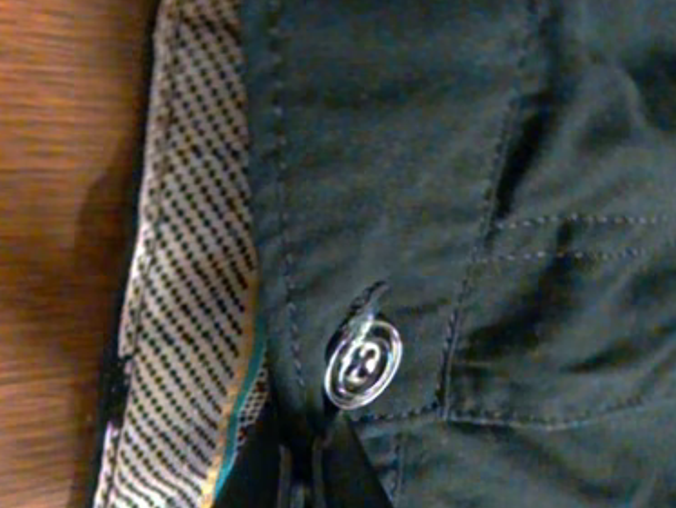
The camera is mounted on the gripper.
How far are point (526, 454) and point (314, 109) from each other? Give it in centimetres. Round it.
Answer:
Roughly 9 cm in a straight line.
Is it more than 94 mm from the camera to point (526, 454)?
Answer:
Yes
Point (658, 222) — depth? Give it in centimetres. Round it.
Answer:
Looks like 14 cm.
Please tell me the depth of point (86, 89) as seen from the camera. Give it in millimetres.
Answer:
71 mm from the camera.
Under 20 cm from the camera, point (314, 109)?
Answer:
Yes
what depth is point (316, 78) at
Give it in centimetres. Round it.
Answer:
About 9 cm.
